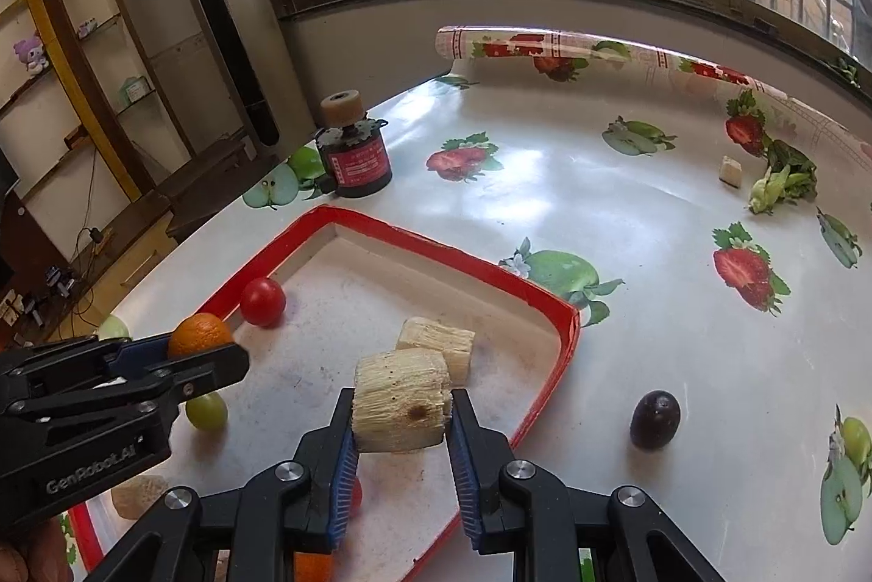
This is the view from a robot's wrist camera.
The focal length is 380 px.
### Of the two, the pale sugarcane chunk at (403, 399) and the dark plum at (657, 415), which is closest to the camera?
the pale sugarcane chunk

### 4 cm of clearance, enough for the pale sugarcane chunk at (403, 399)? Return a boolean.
true

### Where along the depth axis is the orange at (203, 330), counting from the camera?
15.8 cm

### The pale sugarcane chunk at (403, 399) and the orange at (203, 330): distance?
10.7 cm

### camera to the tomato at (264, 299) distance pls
23.3 cm

